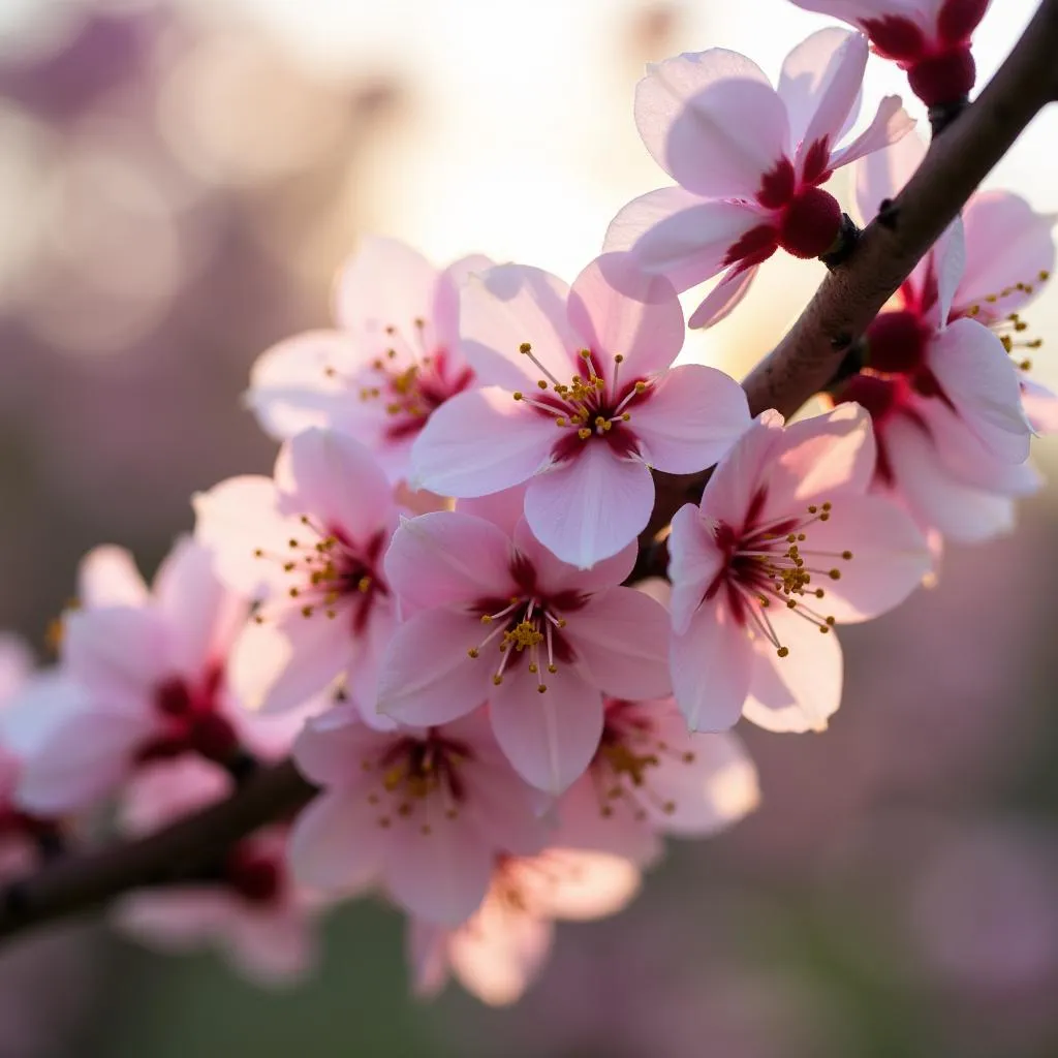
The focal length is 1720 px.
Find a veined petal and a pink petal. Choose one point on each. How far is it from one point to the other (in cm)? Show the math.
Veined petal: pixel (480, 444), depth ≈ 18.0 cm
Pink petal: pixel (712, 122), depth ≈ 17.0 cm
Difference in the image plane ≈ 3.9 cm
Depth difference = 18.0 − 17.0 = 1.0 cm
Distance = √(difference in the image plane² + depth difference²) = √(3.9² + 1.0²) = 4.0 cm
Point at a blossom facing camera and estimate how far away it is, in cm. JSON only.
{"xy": [577, 403], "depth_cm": 18.3}
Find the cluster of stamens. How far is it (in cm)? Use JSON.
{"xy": [584, 396], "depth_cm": 18.4}
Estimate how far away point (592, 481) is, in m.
0.175
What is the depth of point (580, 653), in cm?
18.3
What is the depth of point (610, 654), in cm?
18.0
